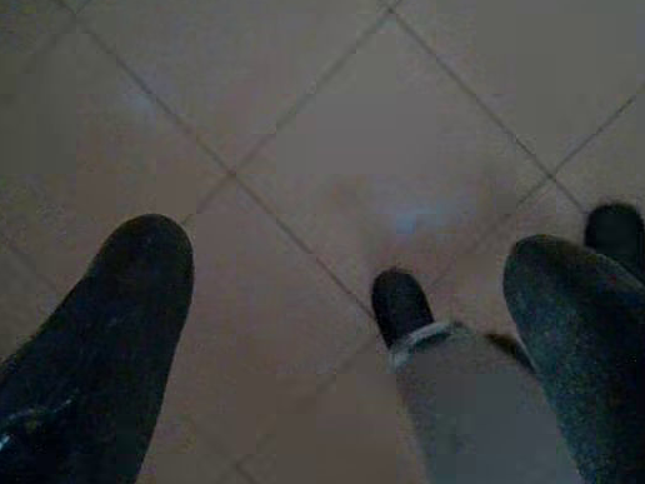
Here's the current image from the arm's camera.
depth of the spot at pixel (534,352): 9.3 cm.
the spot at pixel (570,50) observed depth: 59.7 cm.
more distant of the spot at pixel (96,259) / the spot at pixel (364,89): The spot at pixel (364,89).
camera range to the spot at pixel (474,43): 60.5 cm.
